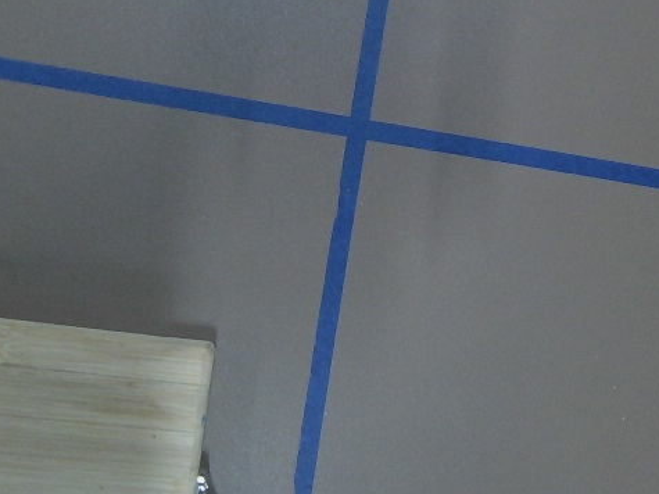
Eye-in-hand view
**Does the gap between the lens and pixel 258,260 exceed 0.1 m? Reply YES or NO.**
YES.

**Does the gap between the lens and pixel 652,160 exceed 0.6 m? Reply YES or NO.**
NO.

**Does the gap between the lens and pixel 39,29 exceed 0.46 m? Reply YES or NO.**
NO.

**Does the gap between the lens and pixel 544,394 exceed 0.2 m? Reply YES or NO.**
YES.

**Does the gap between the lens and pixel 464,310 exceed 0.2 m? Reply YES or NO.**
YES.

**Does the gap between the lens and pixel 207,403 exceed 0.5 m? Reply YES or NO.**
NO.

